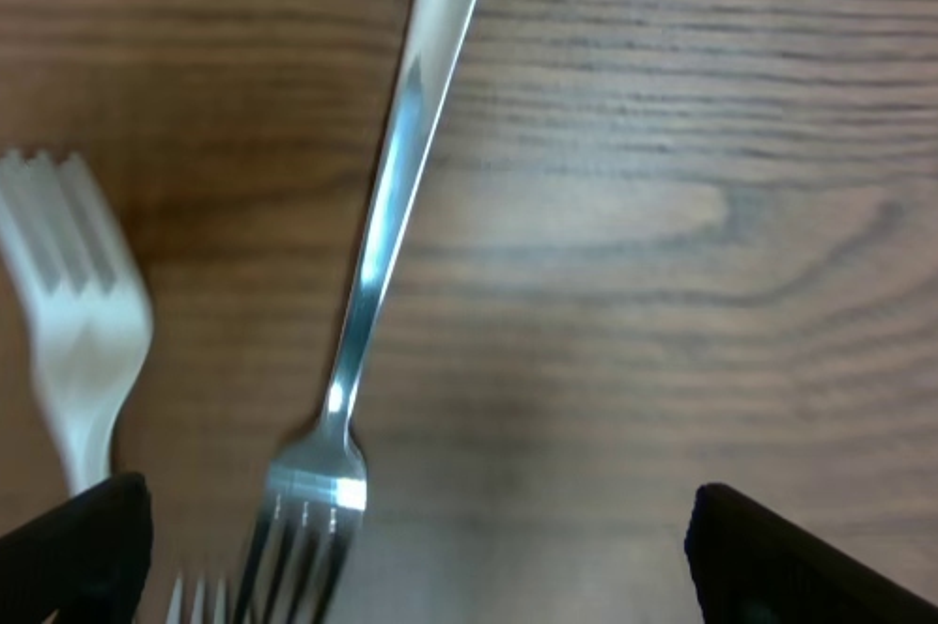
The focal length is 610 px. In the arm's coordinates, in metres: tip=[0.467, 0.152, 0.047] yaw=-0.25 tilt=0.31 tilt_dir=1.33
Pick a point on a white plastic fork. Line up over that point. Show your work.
White plastic fork: at (38, 198)
Spot straight below the gripper: (419, 395)
Offset right in the picture ≈ -0.088 m
Offset up in the picture ≈ 0.046 m
Picture right, in the arm's axes = (cos(yaw), sin(yaw)) = (cos(-0.25), sin(-0.25)) = (0.969, -0.247)
Picture up, in the arm's axes = (-sin(yaw), cos(yaw)) = (0.247, 0.969)
Move = offset right * picture right + offset up * picture up = -0.088 * (0.969, -0.247) + 0.046 * (0.247, 0.969) = (-0.074, 0.066) m
Goal = tip + move = (0.467, 0.152) + (-0.074, 0.066) = (0.393, 0.218) m
Length of the move = sqrt((-0.074)^2 + 0.066^2) = 0.099 m
Lined up already (within 0.02 m)? 0.099 >= 0.02, so no
